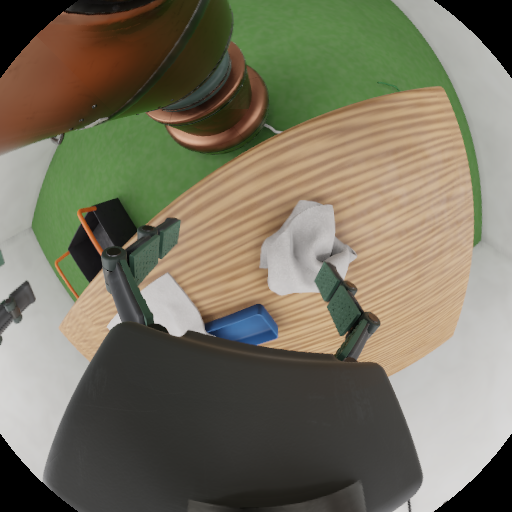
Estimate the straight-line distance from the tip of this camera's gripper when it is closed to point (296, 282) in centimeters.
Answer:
12.8

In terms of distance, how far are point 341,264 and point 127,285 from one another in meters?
0.25

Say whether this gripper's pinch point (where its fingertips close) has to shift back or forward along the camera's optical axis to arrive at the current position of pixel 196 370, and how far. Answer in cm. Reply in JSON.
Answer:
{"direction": "back", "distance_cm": 13.5}

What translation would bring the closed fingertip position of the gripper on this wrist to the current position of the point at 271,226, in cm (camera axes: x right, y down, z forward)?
(2.8, -4.3, 12.0)

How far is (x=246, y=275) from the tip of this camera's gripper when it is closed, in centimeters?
16.6

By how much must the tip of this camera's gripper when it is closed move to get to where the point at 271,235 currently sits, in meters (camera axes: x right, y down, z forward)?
(0.028, -0.029, 0.126)

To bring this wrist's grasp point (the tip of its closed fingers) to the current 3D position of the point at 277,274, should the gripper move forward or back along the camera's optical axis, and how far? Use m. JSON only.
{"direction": "forward", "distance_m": 0.105}

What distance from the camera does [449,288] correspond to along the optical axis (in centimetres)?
32.0

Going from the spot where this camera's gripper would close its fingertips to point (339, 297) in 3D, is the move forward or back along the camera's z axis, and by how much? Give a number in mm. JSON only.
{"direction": "back", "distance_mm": 36}

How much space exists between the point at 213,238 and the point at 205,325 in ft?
0.65

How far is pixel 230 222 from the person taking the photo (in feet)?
0.96

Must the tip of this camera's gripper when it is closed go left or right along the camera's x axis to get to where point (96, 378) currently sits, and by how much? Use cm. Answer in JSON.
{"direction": "left", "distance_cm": 2.9}

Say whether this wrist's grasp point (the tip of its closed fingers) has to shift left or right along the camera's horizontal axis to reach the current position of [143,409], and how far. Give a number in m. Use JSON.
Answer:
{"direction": "left", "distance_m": 0.018}

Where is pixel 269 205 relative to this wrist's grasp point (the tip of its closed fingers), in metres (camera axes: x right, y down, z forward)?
(0.024, -0.073, 0.106)

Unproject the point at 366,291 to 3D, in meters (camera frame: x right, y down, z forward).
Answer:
(0.225, 0.072, 0.333)

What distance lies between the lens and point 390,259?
0.982 feet

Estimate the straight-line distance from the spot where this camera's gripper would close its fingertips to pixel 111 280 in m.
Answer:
0.12

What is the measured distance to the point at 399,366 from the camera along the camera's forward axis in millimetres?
475

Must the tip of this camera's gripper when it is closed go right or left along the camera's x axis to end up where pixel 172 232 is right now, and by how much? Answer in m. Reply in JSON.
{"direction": "left", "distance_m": 0.064}

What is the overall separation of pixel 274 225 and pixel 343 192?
122 mm
